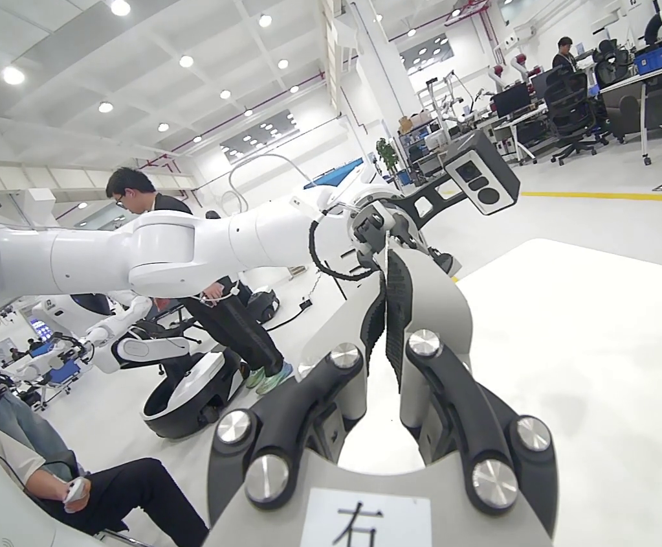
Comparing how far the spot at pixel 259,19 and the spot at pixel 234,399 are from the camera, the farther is the spot at pixel 259,19.
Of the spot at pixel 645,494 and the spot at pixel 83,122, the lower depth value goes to the spot at pixel 645,494.
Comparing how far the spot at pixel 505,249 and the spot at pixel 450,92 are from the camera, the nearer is the spot at pixel 505,249.
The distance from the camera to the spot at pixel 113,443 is 2.70 metres.
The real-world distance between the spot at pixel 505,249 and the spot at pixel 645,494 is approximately 2.49 metres.
